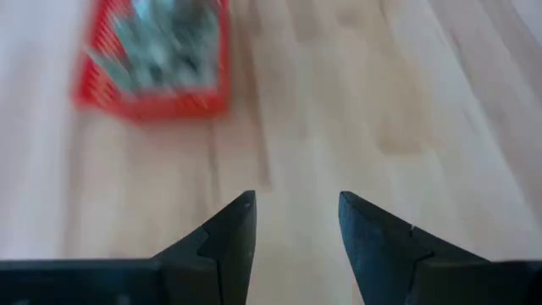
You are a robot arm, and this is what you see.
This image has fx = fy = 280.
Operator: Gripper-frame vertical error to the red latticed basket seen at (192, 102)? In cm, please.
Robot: 2.4 centimeters up.
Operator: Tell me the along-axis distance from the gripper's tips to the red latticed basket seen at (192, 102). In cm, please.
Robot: 9.8 centimeters.
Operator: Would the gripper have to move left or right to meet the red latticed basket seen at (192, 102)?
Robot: Left.
